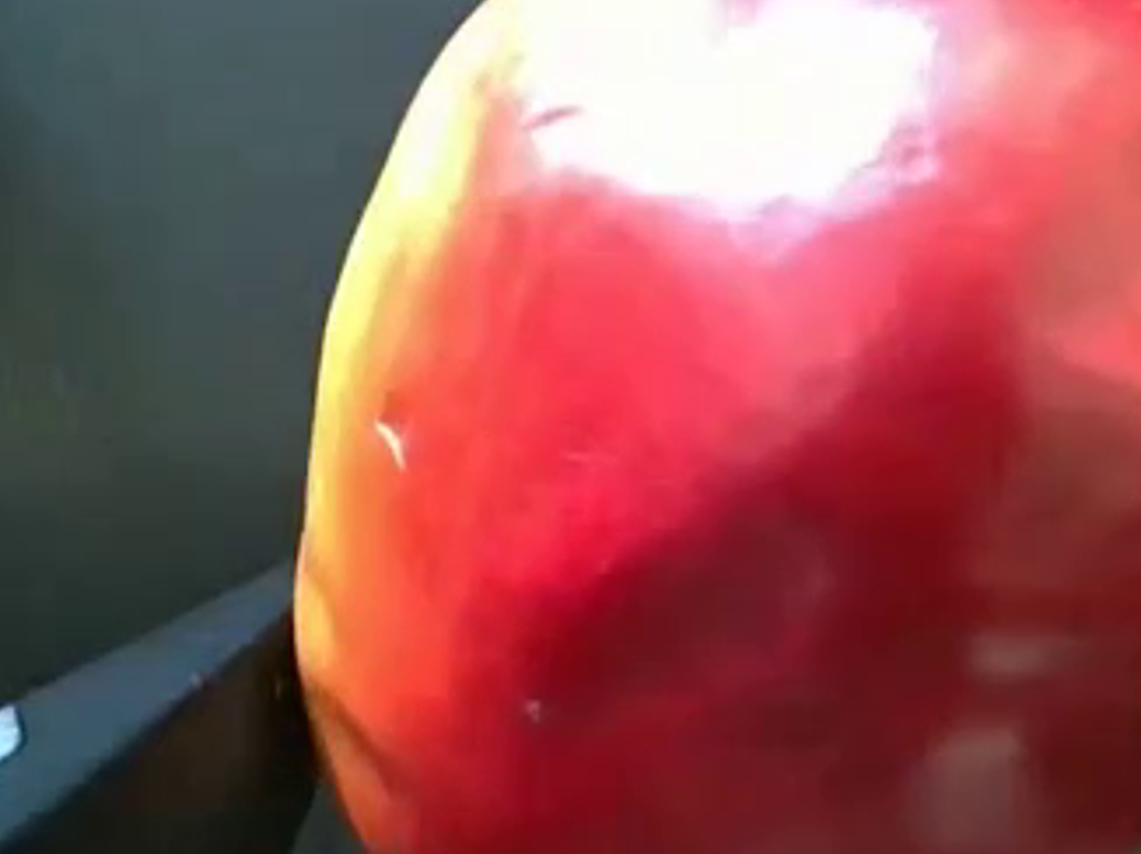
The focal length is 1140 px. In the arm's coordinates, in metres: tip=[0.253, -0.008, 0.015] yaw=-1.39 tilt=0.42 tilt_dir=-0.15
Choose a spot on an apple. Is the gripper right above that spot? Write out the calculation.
Apple: at (827, 453)
Spot straight below the gripper: (778, 616)
Gap right in the picture ≈ -0.009 m (measured in the arm's xy plane; from this camera angle, the point appears right of the landing spot)
Gap up in the picture ≈ 0.015 m
Picture right, in the arm's axes = (cos(yaw), sin(yaw)) = (cos(-1.39), sin(-1.39)) = (0.180, -0.984)
Picture up, in the arm's axes = (-sin(yaw), cos(yaw)) = (0.984, 0.180)
Move = gap right * picture right + gap up * picture up = -0.009 * (0.180, -0.984) + 0.015 * (0.984, 0.180) = (0.013, 0.012) m
New position = tip + move = (0.253, -0.008) + (0.013, 0.012) = (0.266, 0.004) m
Length of the move = sqrt(0.013^2 + 0.012^2) = 0.018 m
Lined up (within 0.02 m)? 0.018 < 0.02, so yes
